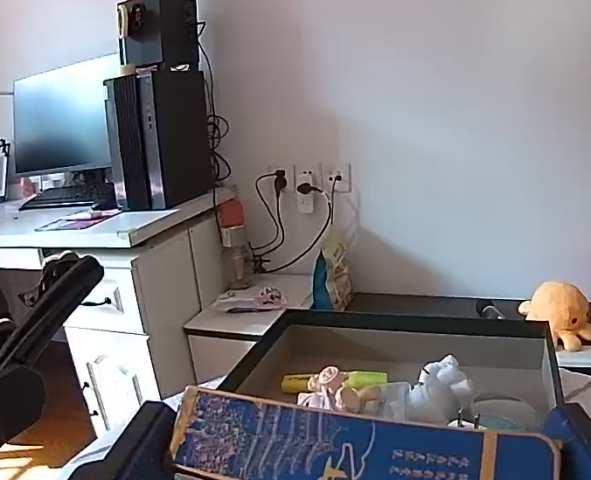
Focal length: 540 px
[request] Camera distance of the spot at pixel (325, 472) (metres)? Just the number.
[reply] 0.09
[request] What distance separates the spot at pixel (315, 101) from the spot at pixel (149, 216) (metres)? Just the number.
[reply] 0.57
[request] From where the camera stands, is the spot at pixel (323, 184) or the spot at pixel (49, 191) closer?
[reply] spot at pixel (323, 184)
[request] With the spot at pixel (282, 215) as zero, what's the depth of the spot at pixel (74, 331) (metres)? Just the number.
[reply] -0.28
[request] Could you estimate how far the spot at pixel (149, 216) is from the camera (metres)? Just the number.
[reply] 1.35
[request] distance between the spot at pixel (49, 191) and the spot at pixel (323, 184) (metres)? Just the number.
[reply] 1.01
